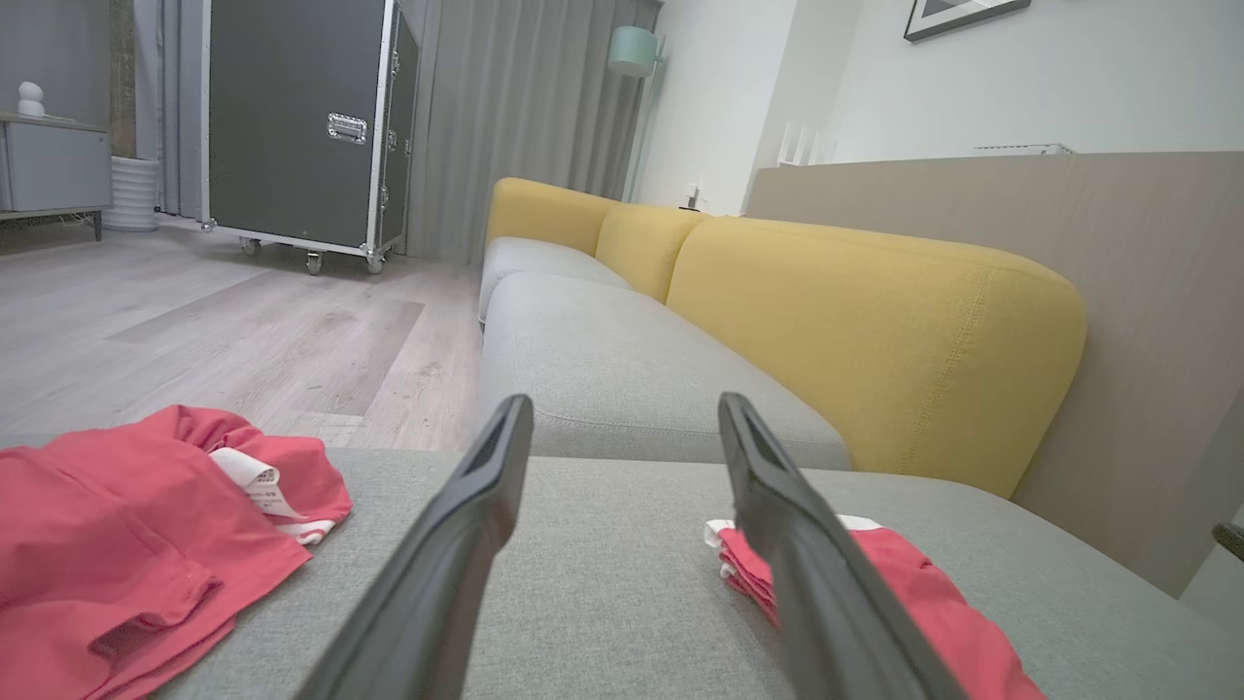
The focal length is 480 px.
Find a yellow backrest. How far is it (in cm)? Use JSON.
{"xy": [917, 332], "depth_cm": 74.3}
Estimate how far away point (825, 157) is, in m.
1.855
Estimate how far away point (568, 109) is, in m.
3.262
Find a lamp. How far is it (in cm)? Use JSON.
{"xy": [637, 56], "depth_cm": 281.4}
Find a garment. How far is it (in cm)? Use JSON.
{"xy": [144, 550], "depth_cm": 21.0}
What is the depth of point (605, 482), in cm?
40.6
